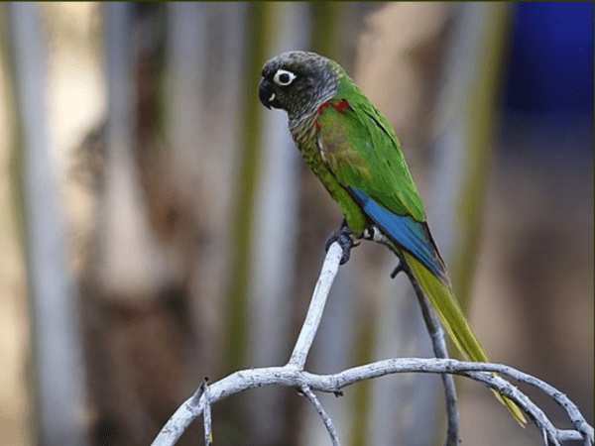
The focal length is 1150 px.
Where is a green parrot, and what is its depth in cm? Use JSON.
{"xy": [363, 176], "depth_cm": 58.6}
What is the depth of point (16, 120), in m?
0.800
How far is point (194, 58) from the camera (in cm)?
79.3
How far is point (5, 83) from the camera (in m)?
0.796
